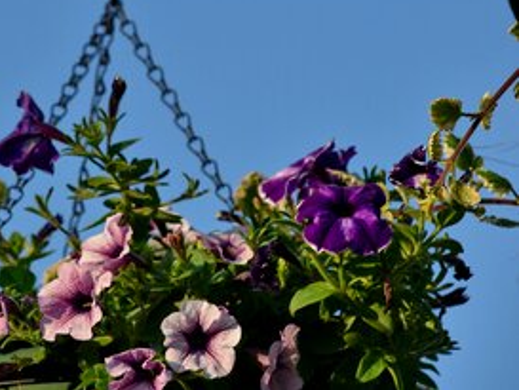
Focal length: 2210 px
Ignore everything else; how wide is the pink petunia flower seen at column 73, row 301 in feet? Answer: 0.2
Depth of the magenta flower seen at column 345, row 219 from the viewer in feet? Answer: 4.5
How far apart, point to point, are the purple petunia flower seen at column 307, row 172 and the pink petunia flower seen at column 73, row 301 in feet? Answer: 0.6
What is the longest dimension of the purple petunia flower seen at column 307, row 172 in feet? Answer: 0.2
